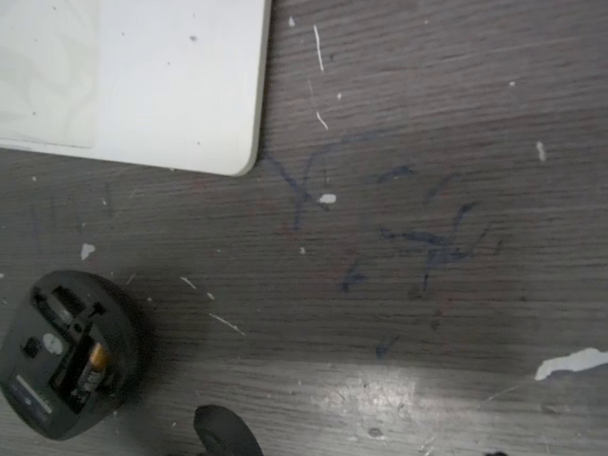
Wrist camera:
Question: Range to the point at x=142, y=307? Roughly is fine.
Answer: It's about 19 cm away.

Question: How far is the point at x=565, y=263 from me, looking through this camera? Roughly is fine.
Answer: The depth is 12 cm.

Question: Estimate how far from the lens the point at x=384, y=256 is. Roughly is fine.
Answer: Close to 14 cm.

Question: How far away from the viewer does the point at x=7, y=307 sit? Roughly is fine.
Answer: Estimated at 23 cm.

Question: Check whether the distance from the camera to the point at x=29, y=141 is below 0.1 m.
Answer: No

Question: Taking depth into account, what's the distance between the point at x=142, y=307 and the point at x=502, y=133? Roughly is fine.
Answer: It comes to 18 cm.

